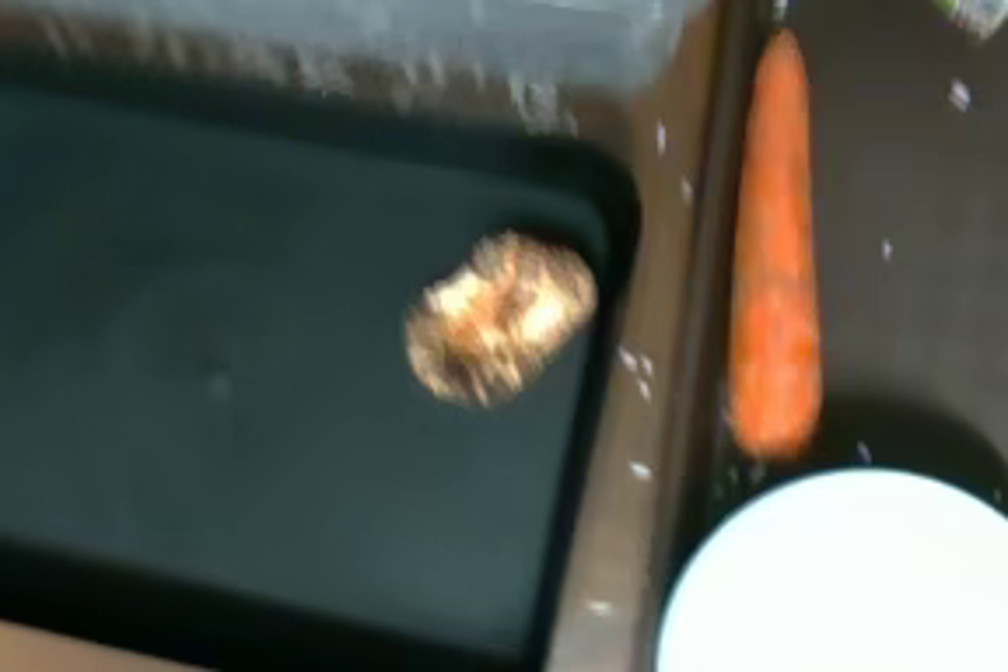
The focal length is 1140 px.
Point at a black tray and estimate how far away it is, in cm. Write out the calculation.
Pixel: (124, 453)
Edges: (153, 651), (251, 89)
Size in pixels = sqrt((251 - 153)^2 + (651 - 89)^2) = 570 px
Actual size ≈ 19.9 cm
Depth = focal length * actual size / size in pixels = 1140 * 19.9 / 570 = 39.8 cm
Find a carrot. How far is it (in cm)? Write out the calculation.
Pixel: (778, 278)
Edges: (775, 36), (775, 456)
Size in pixels = 456 - 36 = 420 px
Actual size ≈ 13.3 cm
Depth = focal length * actual size / size in pixels = 1140 * 13.3 / 420 = 36.1 cm
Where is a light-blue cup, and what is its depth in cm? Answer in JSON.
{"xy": [862, 526], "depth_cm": 33.5}
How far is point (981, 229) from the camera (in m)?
0.36
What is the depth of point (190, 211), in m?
0.40
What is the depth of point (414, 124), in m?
0.38
